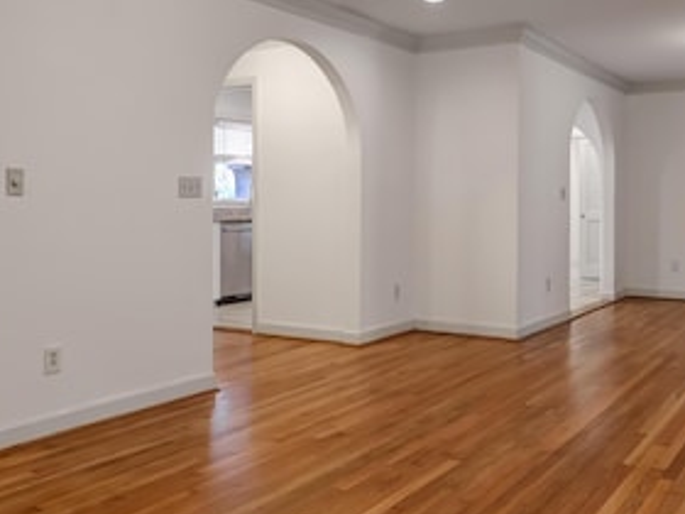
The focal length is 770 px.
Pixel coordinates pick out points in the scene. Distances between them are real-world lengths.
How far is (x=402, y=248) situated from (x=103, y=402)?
303 centimetres

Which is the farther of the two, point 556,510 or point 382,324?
point 382,324

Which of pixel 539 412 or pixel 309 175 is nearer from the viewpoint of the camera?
pixel 539 412

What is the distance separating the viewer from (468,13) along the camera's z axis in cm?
552

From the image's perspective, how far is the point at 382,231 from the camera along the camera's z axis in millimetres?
6193

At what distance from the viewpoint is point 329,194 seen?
6.17 metres

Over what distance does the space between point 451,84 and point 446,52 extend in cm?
27

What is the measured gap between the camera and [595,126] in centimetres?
877

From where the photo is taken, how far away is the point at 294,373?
5.12m

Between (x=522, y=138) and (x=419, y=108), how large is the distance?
97 centimetres

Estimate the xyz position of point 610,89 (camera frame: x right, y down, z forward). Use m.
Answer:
(2.96, -1.85, 8.12)

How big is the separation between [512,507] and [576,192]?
8508 millimetres

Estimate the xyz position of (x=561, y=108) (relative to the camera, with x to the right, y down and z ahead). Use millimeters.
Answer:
(2004, -1352, 6769)

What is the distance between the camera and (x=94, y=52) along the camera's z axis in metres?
3.91

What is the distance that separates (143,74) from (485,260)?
3.19 metres

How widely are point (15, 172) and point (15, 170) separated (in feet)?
0.04

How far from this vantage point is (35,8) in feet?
12.0

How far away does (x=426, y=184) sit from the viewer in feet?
21.2

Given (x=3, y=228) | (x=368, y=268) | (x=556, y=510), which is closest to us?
(x=556, y=510)

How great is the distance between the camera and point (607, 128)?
816 cm

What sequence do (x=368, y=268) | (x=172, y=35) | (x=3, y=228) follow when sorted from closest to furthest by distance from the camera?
(x=3, y=228)
(x=172, y=35)
(x=368, y=268)

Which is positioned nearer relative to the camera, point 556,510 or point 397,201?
point 556,510

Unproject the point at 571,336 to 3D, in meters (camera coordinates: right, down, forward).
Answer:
(1.90, 0.65, 6.26)
